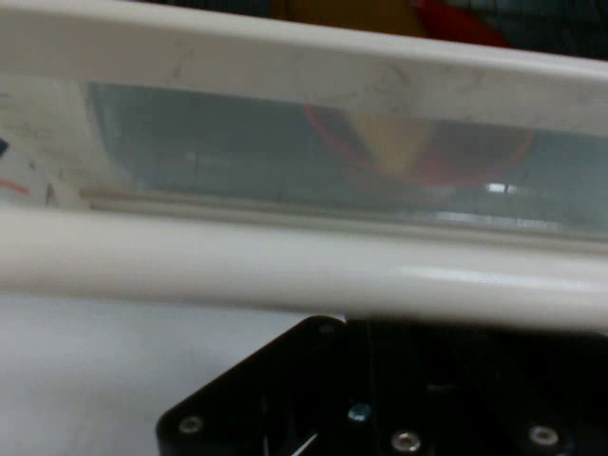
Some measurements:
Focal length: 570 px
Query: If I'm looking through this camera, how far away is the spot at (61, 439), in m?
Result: 0.315 m.
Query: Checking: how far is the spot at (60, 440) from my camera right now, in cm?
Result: 31.5 cm.
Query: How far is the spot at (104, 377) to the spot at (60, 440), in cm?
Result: 4.1 cm.
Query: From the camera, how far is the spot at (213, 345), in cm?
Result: 36.1 cm.
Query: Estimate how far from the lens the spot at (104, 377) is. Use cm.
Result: 34.1 cm.
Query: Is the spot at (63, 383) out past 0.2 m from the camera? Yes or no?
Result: Yes.
